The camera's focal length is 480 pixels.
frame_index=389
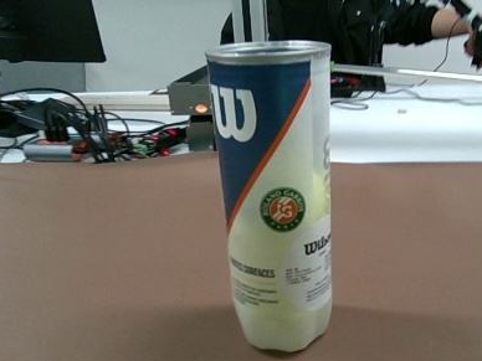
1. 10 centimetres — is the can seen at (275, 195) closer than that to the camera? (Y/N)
N.
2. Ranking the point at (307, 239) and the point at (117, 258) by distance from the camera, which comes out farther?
The point at (117, 258).
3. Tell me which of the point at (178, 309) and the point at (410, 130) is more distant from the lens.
The point at (410, 130).
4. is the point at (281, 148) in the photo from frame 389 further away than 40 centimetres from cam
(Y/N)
N.
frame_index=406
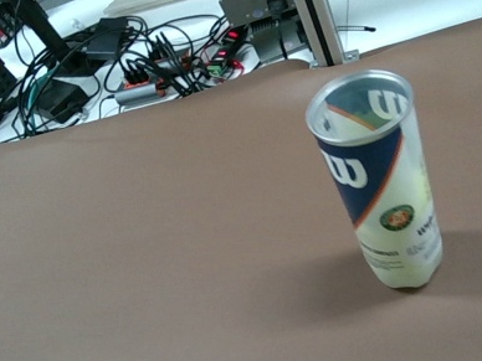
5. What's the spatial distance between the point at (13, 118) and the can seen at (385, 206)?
About 104.1 centimetres.
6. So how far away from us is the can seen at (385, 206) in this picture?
About 36.1 centimetres.
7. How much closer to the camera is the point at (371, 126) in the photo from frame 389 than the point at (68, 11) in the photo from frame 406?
59.4 centimetres.
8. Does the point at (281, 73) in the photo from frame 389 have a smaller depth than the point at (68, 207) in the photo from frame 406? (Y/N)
Y.
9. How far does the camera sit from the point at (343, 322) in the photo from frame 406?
About 45.6 centimetres.
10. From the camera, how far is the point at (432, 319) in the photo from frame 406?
About 41.8 centimetres.
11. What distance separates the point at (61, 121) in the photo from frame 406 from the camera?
About 104.2 centimetres.
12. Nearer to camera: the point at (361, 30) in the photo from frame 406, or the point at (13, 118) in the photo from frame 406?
The point at (361, 30) in the photo from frame 406.
